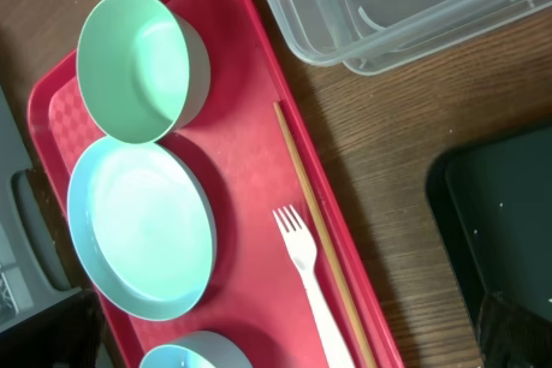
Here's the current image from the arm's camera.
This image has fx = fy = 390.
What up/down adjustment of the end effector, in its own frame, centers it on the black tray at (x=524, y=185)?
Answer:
In the gripper's frame, the vertical correction needed to align with the black tray at (x=524, y=185) is 1.6 inches down.
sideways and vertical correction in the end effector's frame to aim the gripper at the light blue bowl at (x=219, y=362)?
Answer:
To line the gripper up with the light blue bowl at (x=219, y=362) in its own frame, it should move 2.4 inches to the left and 8.7 inches down.
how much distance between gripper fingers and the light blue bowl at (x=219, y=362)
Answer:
The straight-line distance between the gripper tips and the light blue bowl at (x=219, y=362) is 11.1 inches.
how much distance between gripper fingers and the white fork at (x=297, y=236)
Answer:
The straight-line distance between the gripper tips and the white fork at (x=297, y=236) is 8.6 inches.
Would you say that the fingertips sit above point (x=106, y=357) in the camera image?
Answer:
Yes.
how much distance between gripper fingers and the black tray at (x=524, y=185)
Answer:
The straight-line distance between the gripper tips and the black tray at (x=524, y=185) is 8.4 inches.
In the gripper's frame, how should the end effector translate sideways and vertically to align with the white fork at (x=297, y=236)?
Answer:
The sideways and vertical offset from the gripper's axis to the white fork at (x=297, y=236) is 0.2 inches to the right and 4.3 inches down.
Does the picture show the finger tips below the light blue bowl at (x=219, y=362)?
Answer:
No.
